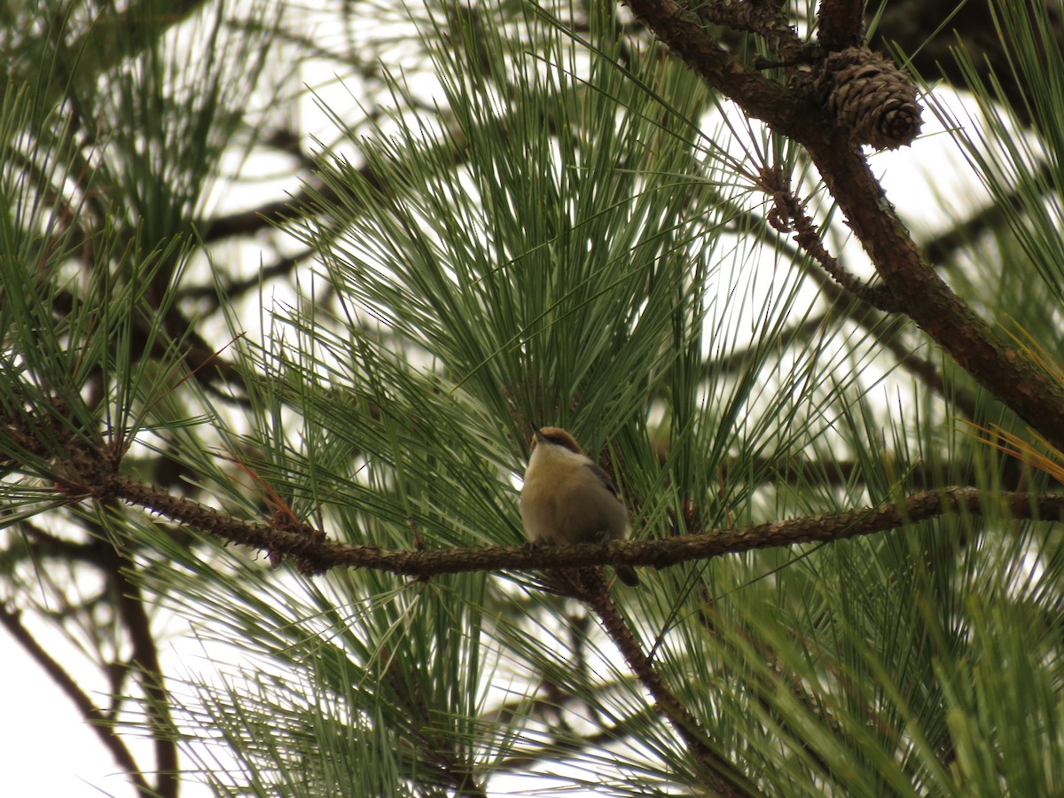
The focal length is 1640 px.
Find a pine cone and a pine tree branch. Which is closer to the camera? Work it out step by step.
Pine cone: pixel (872, 97), depth: about 80.2 cm
Pine tree branch: pixel (454, 560), depth: about 96.8 cm
Depths: 80.2 < 96.8
Closer: pine cone
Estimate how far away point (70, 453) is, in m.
0.964
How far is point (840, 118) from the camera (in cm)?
82.4
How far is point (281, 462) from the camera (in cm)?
109.4
